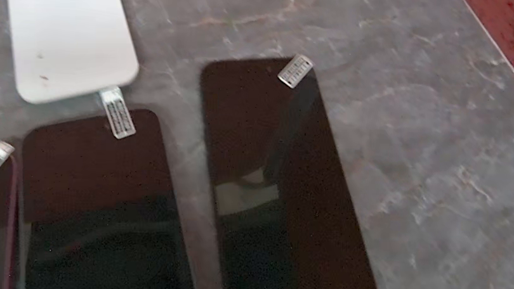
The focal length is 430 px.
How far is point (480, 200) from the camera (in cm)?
24.2
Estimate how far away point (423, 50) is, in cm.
30.3
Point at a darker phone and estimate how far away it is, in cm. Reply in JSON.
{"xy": [299, 282], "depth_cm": 19.9}
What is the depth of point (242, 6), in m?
0.30
